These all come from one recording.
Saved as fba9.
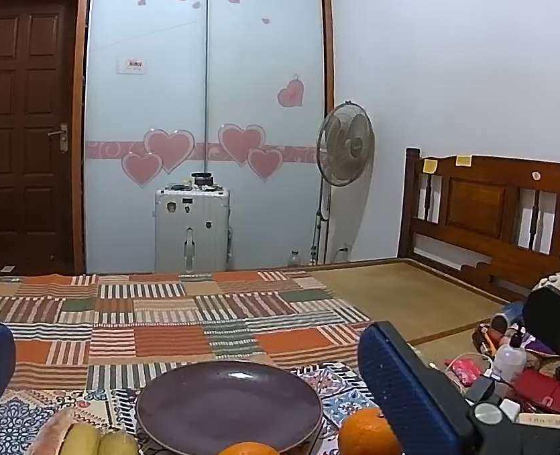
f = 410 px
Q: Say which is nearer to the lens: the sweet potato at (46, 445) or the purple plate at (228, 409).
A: The sweet potato
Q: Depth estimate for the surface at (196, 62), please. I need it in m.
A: 2.19 m
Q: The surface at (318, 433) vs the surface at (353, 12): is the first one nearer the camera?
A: Yes
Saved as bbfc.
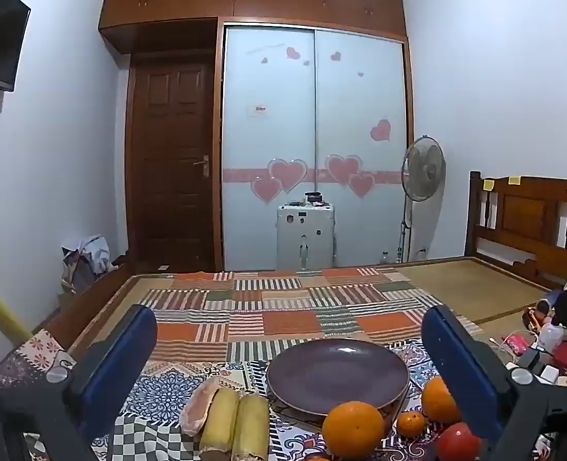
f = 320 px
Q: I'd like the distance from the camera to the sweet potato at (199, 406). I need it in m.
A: 0.32 m
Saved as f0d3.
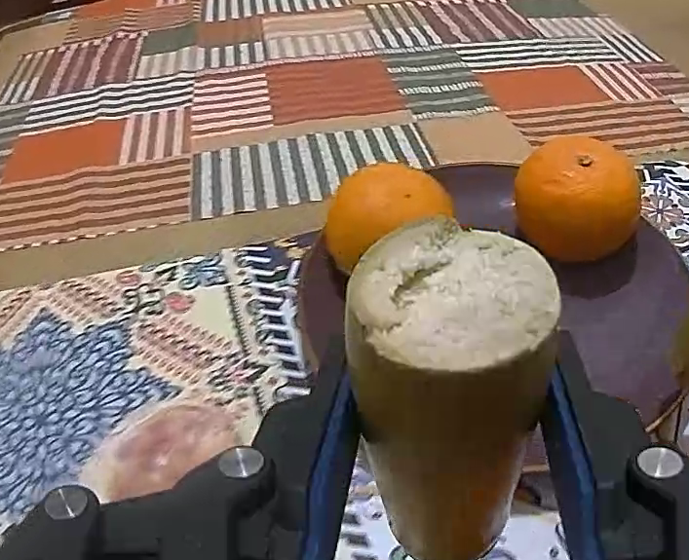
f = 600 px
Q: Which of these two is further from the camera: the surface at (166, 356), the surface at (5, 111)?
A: The surface at (5, 111)
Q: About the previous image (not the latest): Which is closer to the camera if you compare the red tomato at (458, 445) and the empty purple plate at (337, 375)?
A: The red tomato
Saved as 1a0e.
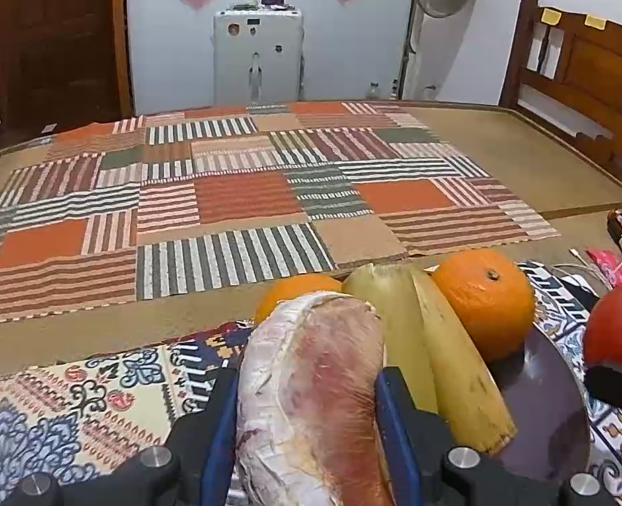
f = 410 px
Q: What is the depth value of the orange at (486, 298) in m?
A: 0.20 m
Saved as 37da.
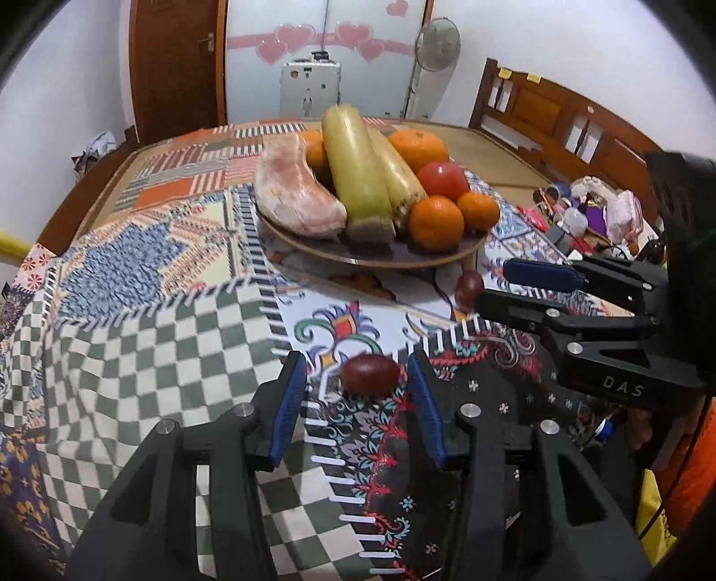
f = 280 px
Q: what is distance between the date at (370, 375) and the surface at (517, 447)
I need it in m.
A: 0.07 m
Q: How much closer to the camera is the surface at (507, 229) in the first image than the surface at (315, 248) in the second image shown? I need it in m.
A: 0.62 m
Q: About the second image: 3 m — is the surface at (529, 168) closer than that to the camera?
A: Yes
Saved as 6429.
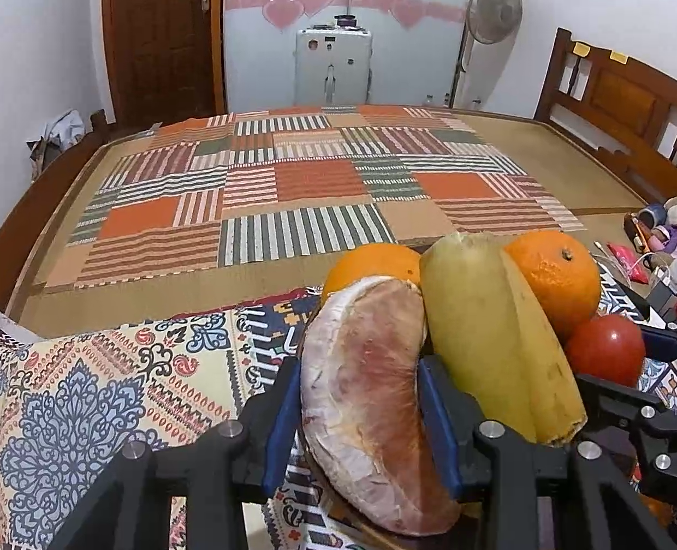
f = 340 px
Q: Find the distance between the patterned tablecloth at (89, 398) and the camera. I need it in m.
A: 0.15 m
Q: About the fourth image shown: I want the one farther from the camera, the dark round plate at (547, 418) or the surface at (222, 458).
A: The dark round plate at (547, 418)
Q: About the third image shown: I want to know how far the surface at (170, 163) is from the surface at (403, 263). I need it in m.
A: 0.67 m
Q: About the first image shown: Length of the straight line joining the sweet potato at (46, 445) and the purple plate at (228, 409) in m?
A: 0.20 m
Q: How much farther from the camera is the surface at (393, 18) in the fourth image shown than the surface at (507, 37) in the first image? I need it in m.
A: 0.64 m
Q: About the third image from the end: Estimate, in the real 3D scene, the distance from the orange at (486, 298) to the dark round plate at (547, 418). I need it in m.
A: 0.08 m
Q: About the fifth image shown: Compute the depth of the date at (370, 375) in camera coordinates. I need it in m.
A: 0.12 m
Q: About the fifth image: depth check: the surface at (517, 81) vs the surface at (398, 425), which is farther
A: The surface at (517, 81)
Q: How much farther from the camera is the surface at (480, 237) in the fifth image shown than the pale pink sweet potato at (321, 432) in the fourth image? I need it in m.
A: 0.08 m
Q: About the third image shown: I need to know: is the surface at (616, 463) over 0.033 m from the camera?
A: Yes
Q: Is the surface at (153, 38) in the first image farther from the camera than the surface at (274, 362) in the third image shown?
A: Yes
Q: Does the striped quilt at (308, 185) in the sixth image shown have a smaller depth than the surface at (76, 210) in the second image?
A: Yes
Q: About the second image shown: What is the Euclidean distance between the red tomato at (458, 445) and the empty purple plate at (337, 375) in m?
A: 0.22 m
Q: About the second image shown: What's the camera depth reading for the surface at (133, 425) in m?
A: 0.29 m
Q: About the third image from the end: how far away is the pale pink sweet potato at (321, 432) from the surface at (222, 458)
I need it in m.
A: 0.03 m
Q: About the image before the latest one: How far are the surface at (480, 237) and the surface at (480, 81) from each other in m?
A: 1.78 m
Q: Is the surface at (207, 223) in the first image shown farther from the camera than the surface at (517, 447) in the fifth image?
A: Yes
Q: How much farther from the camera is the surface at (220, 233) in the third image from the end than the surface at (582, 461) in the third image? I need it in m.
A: 0.58 m
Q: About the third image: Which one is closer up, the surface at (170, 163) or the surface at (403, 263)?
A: The surface at (403, 263)
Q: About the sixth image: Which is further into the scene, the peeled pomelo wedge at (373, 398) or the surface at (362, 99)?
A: The surface at (362, 99)
